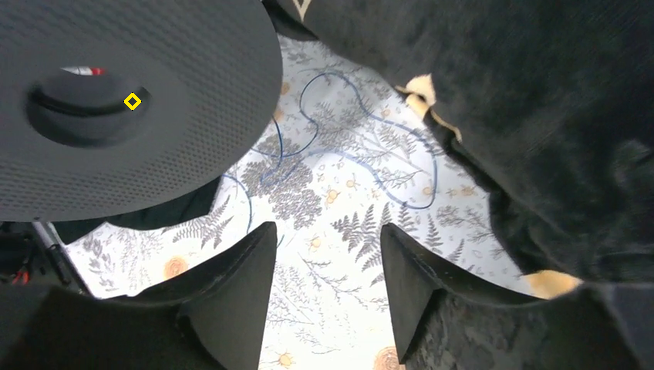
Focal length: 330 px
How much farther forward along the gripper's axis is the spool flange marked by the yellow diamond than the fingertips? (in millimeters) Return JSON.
{"result_mm": 62}

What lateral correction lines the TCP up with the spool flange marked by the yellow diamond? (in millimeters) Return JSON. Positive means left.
{"left_mm": 102}

